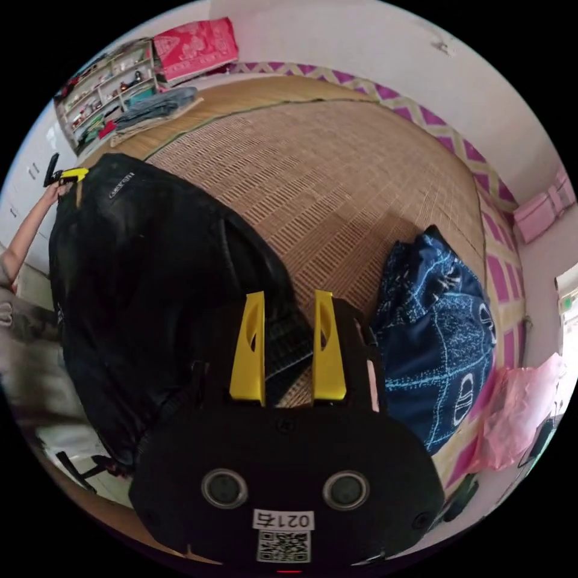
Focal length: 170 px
- Let me know the depth of the crumpled blue printed cloth near [433, 337]. Measure in m. Just the number.
= 0.188
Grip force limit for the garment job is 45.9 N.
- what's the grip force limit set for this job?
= The grip force limit is 45.9 N.
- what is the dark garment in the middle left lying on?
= a woven brown mat
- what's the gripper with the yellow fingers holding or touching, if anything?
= maybe the black garment, contact unclear
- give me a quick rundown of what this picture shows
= A fisheye view over a yellow-fingered gripper shows clothes on a woven mat, with a person at the left edge and shelves in the back.
